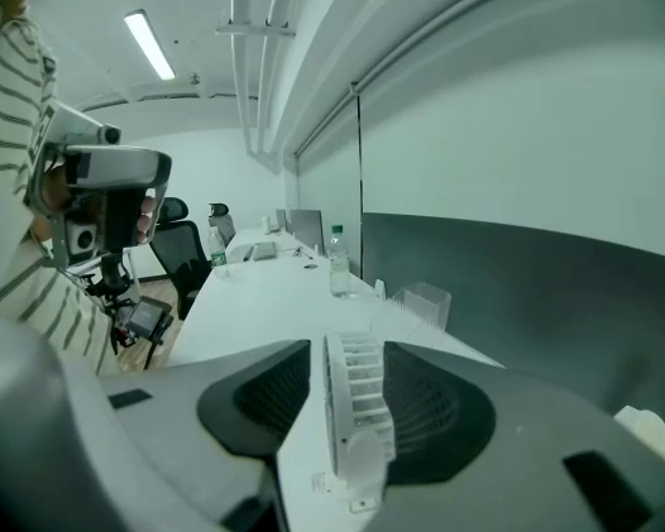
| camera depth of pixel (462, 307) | 1 ft |
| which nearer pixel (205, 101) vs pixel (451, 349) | pixel (451, 349) |
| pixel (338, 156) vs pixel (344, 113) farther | pixel (338, 156) |
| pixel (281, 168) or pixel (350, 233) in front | pixel (350, 233) |
